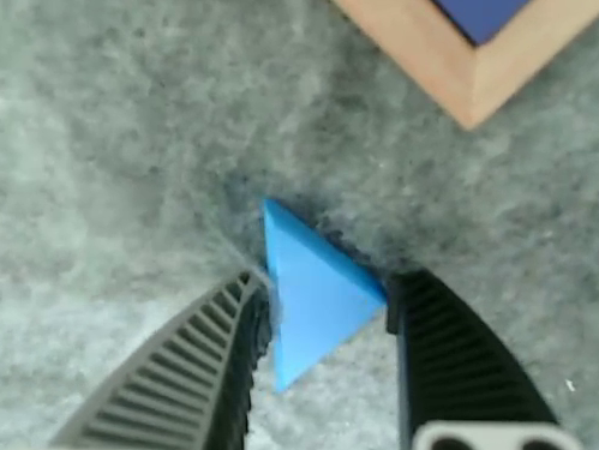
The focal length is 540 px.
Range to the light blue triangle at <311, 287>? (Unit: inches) 4.4 inches
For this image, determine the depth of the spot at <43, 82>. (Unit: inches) 3.7 inches
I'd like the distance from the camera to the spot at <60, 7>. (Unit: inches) 3.4 inches
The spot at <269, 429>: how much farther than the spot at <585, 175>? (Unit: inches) 1.5 inches
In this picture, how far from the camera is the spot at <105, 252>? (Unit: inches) 4.4 inches
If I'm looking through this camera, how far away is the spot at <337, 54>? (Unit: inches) 3.6 inches
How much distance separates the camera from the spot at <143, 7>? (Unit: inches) 3.4 inches
